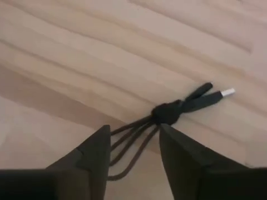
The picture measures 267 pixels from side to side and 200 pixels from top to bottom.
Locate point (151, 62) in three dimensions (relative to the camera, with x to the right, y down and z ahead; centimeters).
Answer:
(1.8, -3.7, 18.2)

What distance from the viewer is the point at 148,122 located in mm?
169

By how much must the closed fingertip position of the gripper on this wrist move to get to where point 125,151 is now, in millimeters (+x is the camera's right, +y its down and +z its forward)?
(-9, 27, 53)

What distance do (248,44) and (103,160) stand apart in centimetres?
19.1

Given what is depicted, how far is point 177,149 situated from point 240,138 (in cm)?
12.0

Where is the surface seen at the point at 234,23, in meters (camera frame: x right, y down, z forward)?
(0.104, -0.079, 0.195)

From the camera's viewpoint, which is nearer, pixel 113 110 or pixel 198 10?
pixel 113 110

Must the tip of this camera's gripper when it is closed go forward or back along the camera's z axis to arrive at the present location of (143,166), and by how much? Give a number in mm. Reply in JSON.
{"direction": "forward", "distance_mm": 53}

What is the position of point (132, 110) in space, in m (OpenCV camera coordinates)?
(-0.001, 0.010, 0.172)

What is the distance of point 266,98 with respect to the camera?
181 millimetres

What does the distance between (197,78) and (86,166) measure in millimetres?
152

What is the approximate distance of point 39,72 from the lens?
0.571ft

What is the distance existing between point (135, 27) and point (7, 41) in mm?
135

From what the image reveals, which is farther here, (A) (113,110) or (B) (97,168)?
(A) (113,110)

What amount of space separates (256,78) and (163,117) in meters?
0.101

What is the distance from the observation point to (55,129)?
0.164 metres

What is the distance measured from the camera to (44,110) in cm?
16.7

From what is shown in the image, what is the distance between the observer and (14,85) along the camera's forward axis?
0.170 meters

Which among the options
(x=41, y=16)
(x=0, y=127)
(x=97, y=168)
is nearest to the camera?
(x=97, y=168)

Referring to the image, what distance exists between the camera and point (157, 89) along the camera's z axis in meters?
0.177

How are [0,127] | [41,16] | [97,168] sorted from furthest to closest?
[41,16] > [0,127] > [97,168]

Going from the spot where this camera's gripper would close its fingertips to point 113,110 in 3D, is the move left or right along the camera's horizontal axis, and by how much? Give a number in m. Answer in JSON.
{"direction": "left", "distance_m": 0.021}

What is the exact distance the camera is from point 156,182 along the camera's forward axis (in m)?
0.160

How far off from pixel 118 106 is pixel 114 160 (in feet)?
0.164

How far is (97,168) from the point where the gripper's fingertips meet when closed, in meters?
0.048

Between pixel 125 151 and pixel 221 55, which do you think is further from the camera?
pixel 221 55

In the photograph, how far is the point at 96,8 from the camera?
0.191 m
